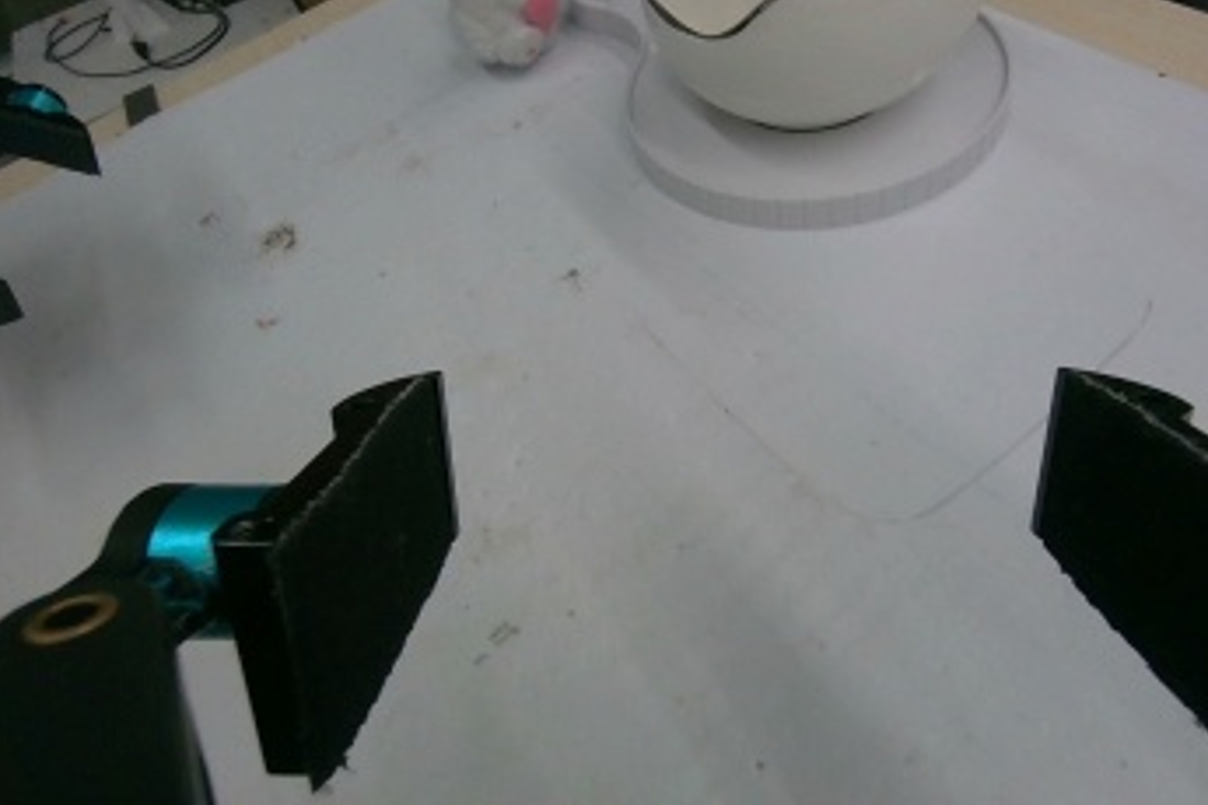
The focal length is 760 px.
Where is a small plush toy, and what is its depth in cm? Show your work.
Location: (509, 5)
Opposite edges: (453, 15), (558, 15)
Apparent span = 558 − 453 = 105 px
Actual span ≈ 5.2 cm
Depth = focal length × actual span / apparent span = 760 × 5.2 / 105 = 37.6 cm
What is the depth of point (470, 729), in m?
0.21
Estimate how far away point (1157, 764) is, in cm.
18.1
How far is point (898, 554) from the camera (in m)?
0.22
